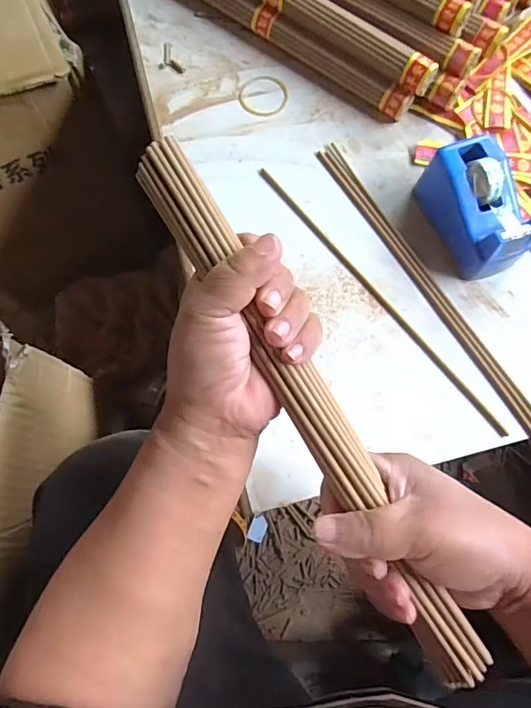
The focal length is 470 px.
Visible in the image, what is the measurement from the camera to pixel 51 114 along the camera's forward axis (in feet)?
1.769

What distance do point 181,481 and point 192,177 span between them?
0.519 feet

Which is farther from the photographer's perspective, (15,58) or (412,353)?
(15,58)

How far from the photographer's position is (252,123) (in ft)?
1.412

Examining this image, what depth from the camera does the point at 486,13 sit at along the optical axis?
41.5 centimetres

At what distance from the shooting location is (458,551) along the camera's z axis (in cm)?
22.6

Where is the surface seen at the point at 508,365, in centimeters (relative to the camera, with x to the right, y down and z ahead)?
(19.1, 0.9, 37.2)

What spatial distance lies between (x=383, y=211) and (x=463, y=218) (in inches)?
2.67

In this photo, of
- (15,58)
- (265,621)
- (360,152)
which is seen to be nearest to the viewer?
(360,152)

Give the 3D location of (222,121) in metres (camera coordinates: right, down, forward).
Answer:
(-0.039, -0.211, 0.429)

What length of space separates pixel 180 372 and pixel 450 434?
225 millimetres

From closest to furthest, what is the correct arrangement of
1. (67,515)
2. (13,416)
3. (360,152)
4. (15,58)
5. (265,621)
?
(67,515) → (13,416) → (360,152) → (15,58) → (265,621)

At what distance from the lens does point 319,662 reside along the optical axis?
0.681 m

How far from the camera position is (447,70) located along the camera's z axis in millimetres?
412

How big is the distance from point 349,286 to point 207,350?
0.190 metres

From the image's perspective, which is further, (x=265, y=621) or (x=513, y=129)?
(x=265, y=621)

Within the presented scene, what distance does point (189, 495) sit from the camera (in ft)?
0.817

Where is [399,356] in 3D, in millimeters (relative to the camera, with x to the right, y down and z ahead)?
(105, 2, 370)

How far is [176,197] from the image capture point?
0.812 feet

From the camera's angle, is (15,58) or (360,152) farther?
(15,58)

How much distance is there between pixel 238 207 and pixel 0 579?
35.4cm

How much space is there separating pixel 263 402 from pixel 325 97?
32.9cm

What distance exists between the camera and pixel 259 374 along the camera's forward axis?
25.0cm
